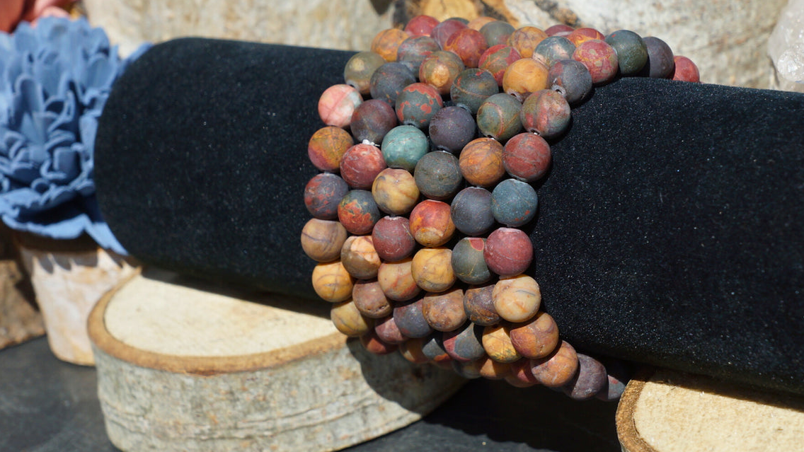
Looking at this photo, what's the depth of the cherry creek jasper bracelet near (403, 169)? A rough figure will do.

8 inches

Looking at this photo, what's the depth of the birch wood round near (245, 373)? A rough figure will do.

9 inches

Looking at this photo, what's the depth of the spot at (795, 235)? A rough figure will do.

7 inches

Looking at this photo, what's the depth of the spot at (222, 72)? A rough figure will do.

9 inches

Looking at this photo, what's the depth of the spot at (562, 112)? A rough figure will do.

8 inches

Looking at this photo, what's the depth of the spot at (686, 39)? A rough figure will do.

10 inches

